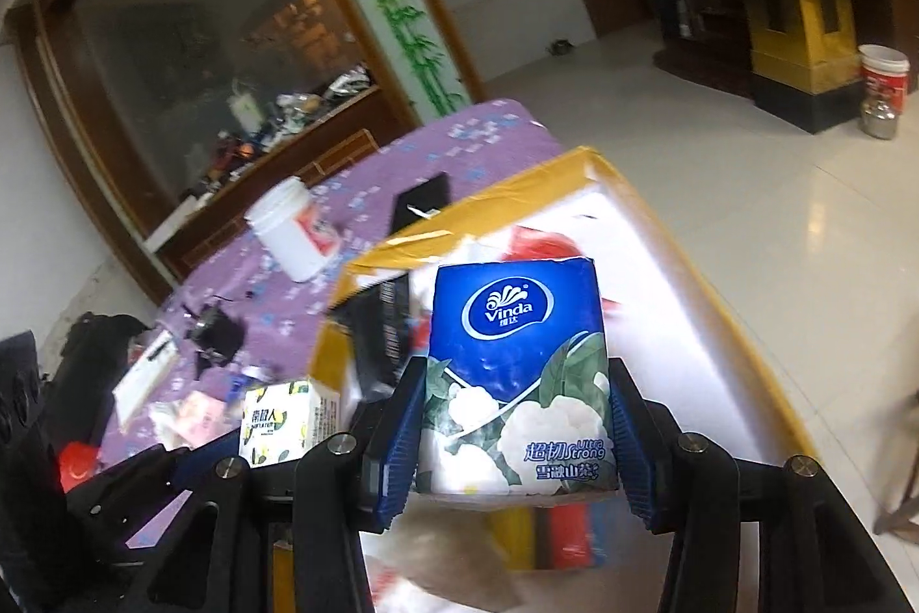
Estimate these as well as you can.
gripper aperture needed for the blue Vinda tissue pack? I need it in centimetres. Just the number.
5.0

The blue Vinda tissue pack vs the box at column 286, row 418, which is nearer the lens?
blue Vinda tissue pack

